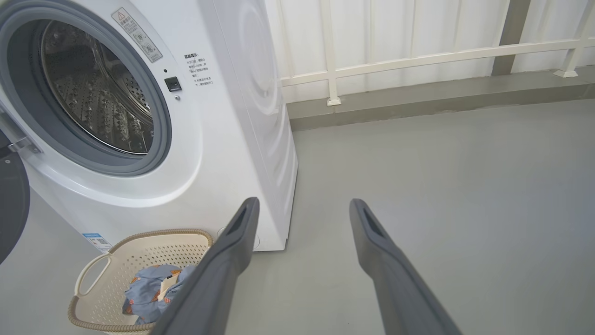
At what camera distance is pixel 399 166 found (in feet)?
2.63

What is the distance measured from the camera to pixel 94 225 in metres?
0.59

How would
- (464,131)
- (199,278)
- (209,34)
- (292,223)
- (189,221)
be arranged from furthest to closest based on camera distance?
(464,131) > (292,223) > (189,221) > (209,34) > (199,278)

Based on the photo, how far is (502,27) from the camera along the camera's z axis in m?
0.93

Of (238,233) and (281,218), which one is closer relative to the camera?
(238,233)

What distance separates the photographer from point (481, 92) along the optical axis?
3.300ft

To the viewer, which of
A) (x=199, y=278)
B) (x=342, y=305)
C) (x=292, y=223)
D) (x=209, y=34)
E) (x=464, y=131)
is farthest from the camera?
(x=464, y=131)

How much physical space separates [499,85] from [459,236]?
2.970 feet

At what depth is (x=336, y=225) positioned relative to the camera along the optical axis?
64.3 centimetres

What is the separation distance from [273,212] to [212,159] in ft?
0.59

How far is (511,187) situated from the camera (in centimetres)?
62.2

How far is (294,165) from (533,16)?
1166 mm

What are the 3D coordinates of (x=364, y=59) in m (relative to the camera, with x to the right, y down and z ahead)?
(0.323, -0.507, 1.097)

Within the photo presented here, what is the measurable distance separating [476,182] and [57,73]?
1.10 m

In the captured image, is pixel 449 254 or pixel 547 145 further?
pixel 547 145

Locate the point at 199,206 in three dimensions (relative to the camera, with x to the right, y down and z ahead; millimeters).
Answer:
(-213, 89, 507)

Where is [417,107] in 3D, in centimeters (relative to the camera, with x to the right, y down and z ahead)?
(56.1, -26.9, 106.4)

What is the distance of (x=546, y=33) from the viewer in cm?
88.9

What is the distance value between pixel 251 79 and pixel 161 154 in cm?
23.0

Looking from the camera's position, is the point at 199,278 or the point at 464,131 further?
the point at 464,131

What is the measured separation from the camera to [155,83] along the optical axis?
37.0 centimetres

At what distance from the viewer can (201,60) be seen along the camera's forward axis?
12.86 inches

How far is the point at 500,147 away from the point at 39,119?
1.27 meters
